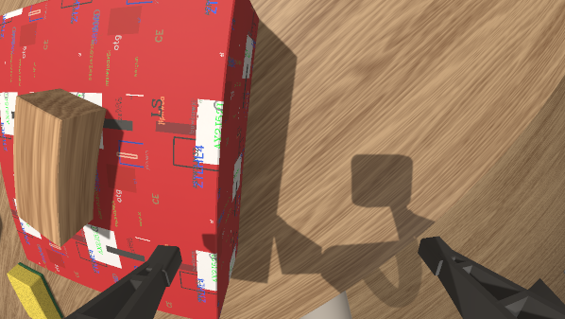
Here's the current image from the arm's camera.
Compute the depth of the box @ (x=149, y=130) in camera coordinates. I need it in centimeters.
Roughly 12.9 centimeters.
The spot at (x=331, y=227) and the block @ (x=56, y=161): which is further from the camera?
The spot at (x=331, y=227).
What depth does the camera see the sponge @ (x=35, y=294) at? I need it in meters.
Roughly 0.271 meters.
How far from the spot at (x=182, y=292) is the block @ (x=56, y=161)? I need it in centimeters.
Roughly 11.6 centimeters.
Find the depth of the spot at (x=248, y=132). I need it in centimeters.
Roughly 22.6 centimeters.
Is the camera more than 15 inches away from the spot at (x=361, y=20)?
No.
